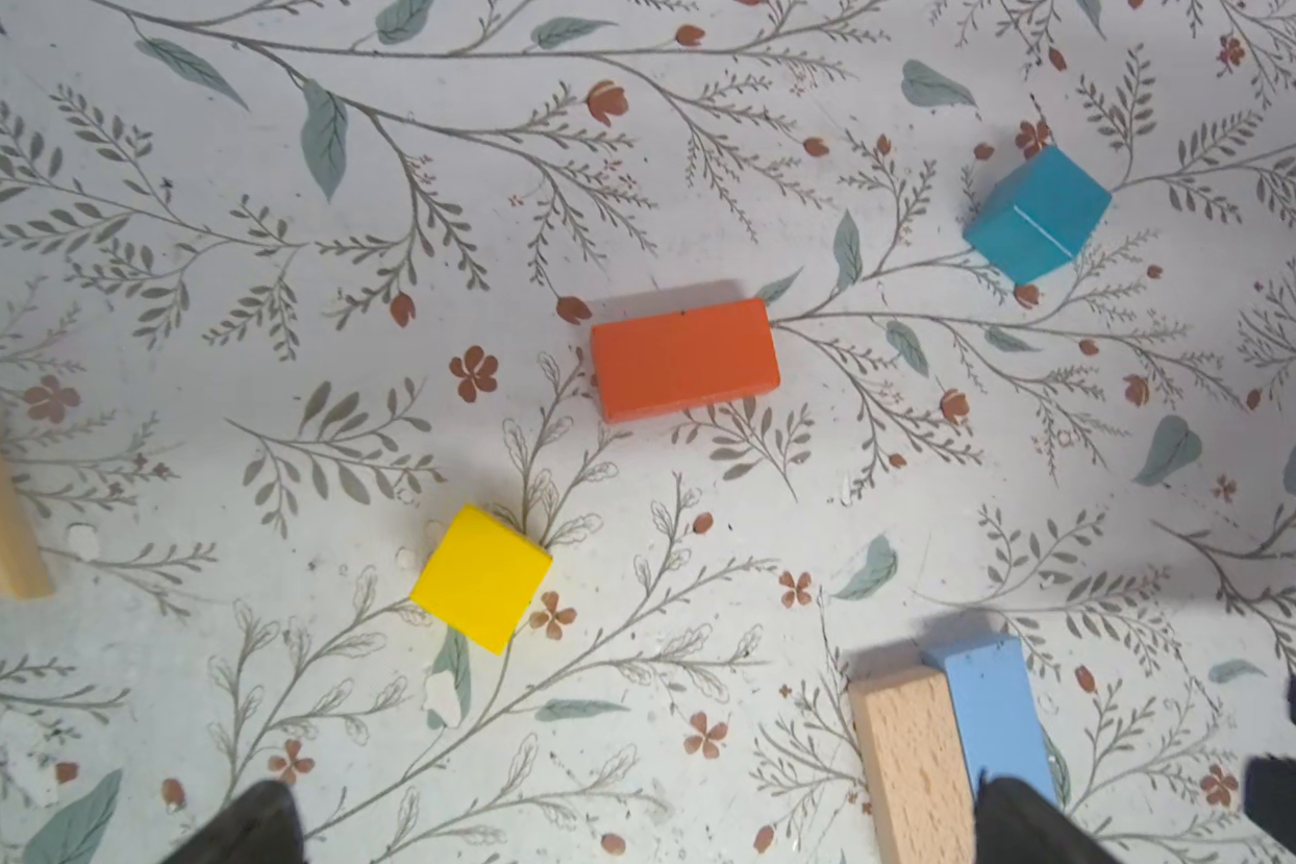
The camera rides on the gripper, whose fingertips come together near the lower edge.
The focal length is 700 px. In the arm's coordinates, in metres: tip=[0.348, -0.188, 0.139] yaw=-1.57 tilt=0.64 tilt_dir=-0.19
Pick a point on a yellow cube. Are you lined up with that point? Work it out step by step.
Yellow cube: pixel (481, 578)
Spot straight below the gripper: (582, 658)
Offset right in the image ~ -0.030 m
Offset up in the image ~ 0.026 m
Image right, in the arm's axes = (cos(yaw), sin(yaw)) = (cos(-1.57), sin(-1.57)) = (0.001, -1.000)
Image up, in the arm's axes = (-sin(yaw), cos(yaw)) = (1.000, 0.001)
Move = offset right * image right + offset up * image up = -0.030 * (0.001, -1.000) + 0.026 * (1.000, 0.001) = (0.026, 0.030) m
Goal = tip + move = (0.348, -0.188) + (0.026, 0.030) = (0.374, -0.158) m
Distance to move = sqrt(0.026**2 + 0.030**2) = 0.040 m
Lined up (within 0.02 m)? 0.040 >= 0.02, so no
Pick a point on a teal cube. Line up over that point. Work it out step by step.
Teal cube: pixel (1036, 214)
Spot straight below the gripper: (582, 658)
Offset right in the image ~ 0.155 m
Offset up in the image ~ 0.139 m
Image right, in the arm's axes = (cos(yaw), sin(yaw)) = (cos(-1.57), sin(-1.57)) = (0.001, -1.000)
Image up, in the arm's axes = (-sin(yaw), cos(yaw)) = (1.000, 0.001)
Move = offset right * image right + offset up * image up = 0.155 * (0.001, -1.000) + 0.139 * (1.000, 0.001) = (0.139, -0.155) m
Goal = tip + move = (0.348, -0.188) + (0.139, -0.155) = (0.487, -0.343) m
Distance to move = sqrt(0.139**2 + (-0.155)**2) = 0.208 m
Already lined up (within 0.02 m)? 0.208 >= 0.02, so no
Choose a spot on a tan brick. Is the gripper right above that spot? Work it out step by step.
Tan brick: pixel (914, 782)
Spot straight below the gripper: (582, 658)
Offset right in the image ~ 0.106 m
Offset up in the image ~ -0.037 m
Image right, in the arm's axes = (cos(yaw), sin(yaw)) = (cos(-1.57), sin(-1.57)) = (0.001, -1.000)
Image up, in the arm's axes = (-sin(yaw), cos(yaw)) = (1.000, 0.001)
Move = offset right * image right + offset up * image up = 0.106 * (0.001, -1.000) + (-0.037) * (1.000, 0.001) = (-0.037, -0.106) m
Goal = tip + move = (0.348, -0.188) + (-0.037, -0.106) = (0.311, -0.294) m
Distance to move = sqrt((-0.037)**2 + (-0.106)**2) = 0.112 m
Lined up (within 0.02 m)? 0.112 >= 0.02, so no
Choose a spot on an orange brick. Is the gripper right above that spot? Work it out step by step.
Orange brick: pixel (684, 360)
Spot straight below the gripper: (582, 658)
Offset right in the image ~ 0.032 m
Offset up in the image ~ 0.091 m
Image right, in the arm's axes = (cos(yaw), sin(yaw)) = (cos(-1.57), sin(-1.57)) = (0.001, -1.000)
Image up, in the arm's axes = (-sin(yaw), cos(yaw)) = (1.000, 0.001)
Move = offset right * image right + offset up * image up = 0.032 * (0.001, -1.000) + 0.091 * (1.000, 0.001) = (0.091, -0.032) m
Goal = tip + move = (0.348, -0.188) + (0.091, -0.032) = (0.439, -0.220) m
Distance to move = sqrt(0.091**2 + (-0.032)**2) = 0.096 m
Lined up (within 0.02 m)? 0.096 >= 0.02, so no
